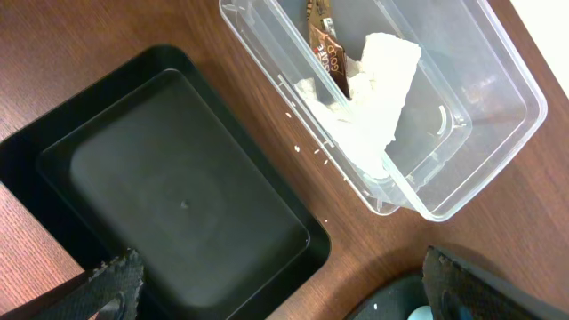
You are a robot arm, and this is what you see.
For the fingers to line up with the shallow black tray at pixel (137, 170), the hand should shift 15.3cm to the left.
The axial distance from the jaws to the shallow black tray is 19.2cm.
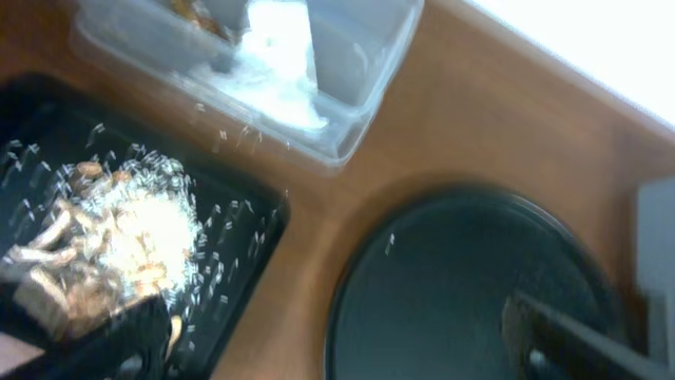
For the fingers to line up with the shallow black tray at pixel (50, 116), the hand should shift 28.1cm to the left.
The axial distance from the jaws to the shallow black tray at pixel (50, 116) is 25.7cm.
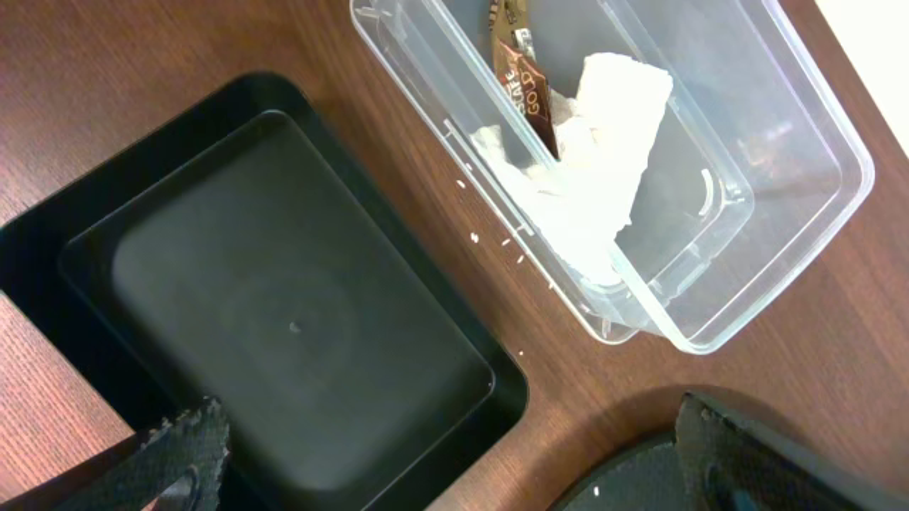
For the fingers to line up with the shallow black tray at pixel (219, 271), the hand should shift 15.3cm to the left.
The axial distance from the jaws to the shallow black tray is 19.2cm.
